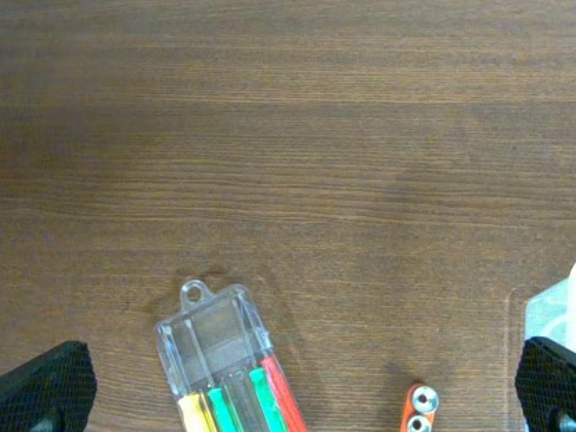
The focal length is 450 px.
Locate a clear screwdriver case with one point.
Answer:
[231,369]

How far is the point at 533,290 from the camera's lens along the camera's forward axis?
305 mm

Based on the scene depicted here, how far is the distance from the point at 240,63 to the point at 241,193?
125 mm

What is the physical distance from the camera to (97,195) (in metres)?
0.38

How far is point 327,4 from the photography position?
406 mm

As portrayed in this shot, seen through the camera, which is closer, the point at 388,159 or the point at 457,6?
the point at 388,159

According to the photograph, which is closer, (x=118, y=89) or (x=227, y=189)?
(x=227, y=189)

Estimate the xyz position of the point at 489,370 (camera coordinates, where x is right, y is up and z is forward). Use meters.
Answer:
(0.134, -0.102, 0.293)

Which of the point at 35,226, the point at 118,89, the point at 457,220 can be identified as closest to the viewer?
the point at 457,220

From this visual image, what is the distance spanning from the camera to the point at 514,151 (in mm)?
338

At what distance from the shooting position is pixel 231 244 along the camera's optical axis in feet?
1.14

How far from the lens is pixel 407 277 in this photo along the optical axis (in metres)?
0.32

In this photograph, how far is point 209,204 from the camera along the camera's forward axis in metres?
0.36

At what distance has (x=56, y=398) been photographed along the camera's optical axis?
8.5cm

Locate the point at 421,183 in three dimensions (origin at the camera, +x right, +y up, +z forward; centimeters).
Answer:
(10.3, 2.5, 34.0)

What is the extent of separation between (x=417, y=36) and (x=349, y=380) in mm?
287

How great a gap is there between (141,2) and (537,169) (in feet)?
1.28

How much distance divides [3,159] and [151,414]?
25.7 cm
